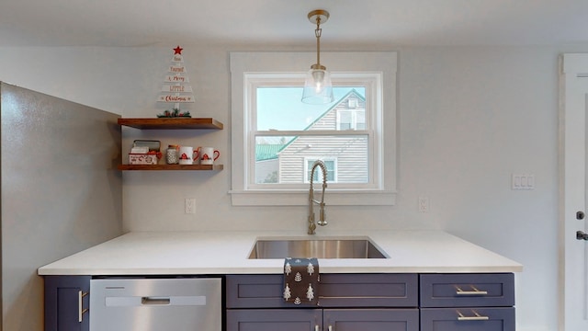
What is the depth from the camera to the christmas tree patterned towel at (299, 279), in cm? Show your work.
Edges: (301, 258), (301, 305)
True size parallel to the image plane ≈ 21.2 cm
Size in the image = 305 − 258 = 47 px
Focal length ≈ 300 px
Depth = focal length × true size / size in the image = 300 × 21.2 / 47 = 135.3 cm
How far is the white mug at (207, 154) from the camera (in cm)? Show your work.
Edges: (198, 155), (220, 155)
True size parallel to the image plane ≈ 14.5 cm
Size in the image = 220 − 198 = 22 px
Depth = focal length × true size / size in the image = 300 × 14.5 / 22 = 197.7 cm
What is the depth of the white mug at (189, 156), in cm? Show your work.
Edges: (178, 155), (198, 155)
True size parallel to the image plane ≈ 12.6 cm
Size in the image = 198 − 178 = 20 px
Depth = focal length × true size / size in the image = 300 × 12.6 / 20 = 189.0 cm
